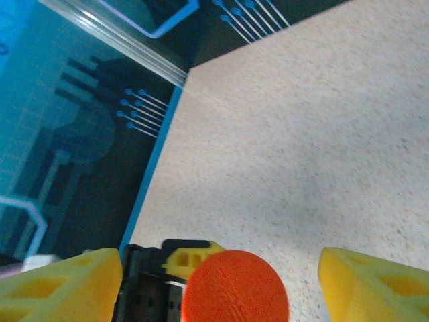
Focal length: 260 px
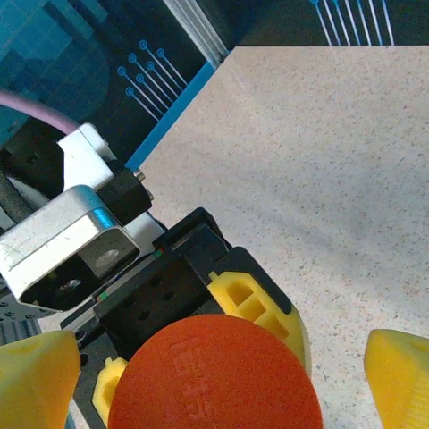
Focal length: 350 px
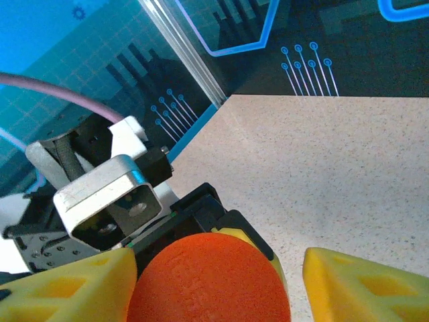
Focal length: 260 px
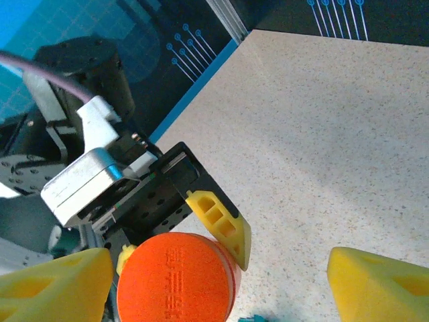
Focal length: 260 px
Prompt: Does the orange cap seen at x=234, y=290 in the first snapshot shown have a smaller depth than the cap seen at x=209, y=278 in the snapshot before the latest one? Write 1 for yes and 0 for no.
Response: 0

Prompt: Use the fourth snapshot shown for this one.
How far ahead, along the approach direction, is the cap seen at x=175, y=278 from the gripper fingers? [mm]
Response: 10

